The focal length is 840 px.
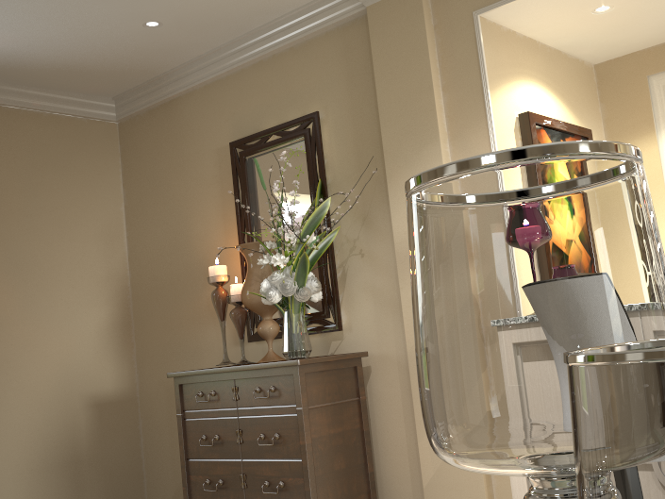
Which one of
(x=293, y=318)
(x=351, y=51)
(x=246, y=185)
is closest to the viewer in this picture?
(x=293, y=318)

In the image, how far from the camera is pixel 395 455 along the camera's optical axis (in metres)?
3.48

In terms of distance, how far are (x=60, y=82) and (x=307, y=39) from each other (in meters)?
1.44

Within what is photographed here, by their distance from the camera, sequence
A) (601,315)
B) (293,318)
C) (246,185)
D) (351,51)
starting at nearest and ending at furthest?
1. (601,315)
2. (293,318)
3. (351,51)
4. (246,185)

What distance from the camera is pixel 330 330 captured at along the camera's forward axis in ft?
12.1

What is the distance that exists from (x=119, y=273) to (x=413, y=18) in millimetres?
2282

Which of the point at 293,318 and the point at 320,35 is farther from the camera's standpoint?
the point at 320,35

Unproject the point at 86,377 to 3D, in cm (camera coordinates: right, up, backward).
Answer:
(-130, -68, -445)

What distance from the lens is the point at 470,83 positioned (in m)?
3.27

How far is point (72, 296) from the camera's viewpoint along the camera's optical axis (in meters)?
4.46

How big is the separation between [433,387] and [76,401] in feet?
12.9

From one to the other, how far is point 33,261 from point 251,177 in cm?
124

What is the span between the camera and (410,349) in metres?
3.37

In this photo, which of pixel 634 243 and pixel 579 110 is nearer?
pixel 634 243

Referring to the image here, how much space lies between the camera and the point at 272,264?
12.1 ft

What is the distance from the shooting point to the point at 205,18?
380 centimetres

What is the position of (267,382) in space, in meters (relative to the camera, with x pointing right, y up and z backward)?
(-0.26, -0.53, -3.37)

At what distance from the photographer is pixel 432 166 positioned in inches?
130

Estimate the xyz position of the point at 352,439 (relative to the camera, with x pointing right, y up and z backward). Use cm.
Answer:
(8, -77, -342)

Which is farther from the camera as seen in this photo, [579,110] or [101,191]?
[101,191]

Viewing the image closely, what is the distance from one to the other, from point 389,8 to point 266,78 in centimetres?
81

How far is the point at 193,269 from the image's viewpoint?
4.37 metres

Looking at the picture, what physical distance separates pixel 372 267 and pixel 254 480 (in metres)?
1.00
